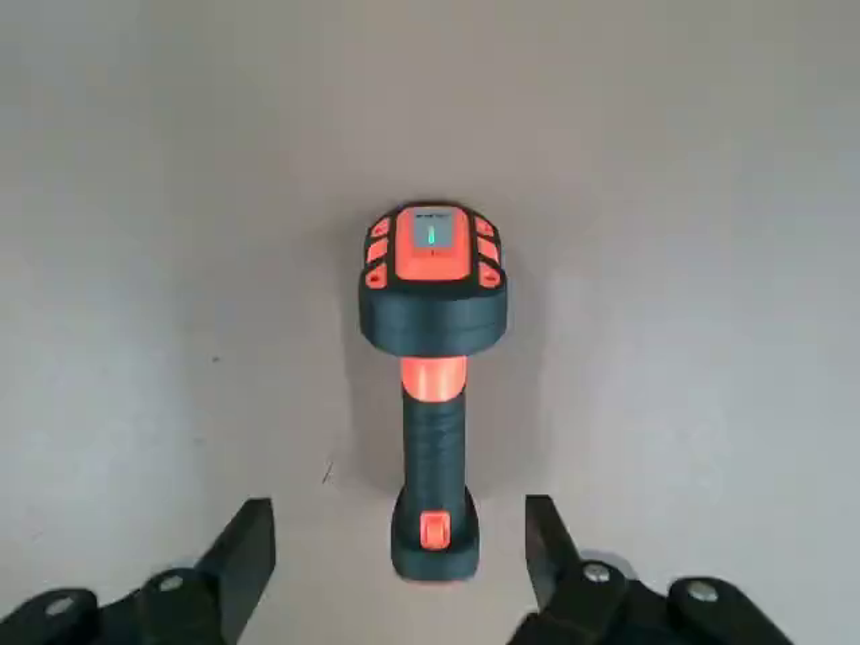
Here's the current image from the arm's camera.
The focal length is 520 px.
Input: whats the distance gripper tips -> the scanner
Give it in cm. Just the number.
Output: 8.7
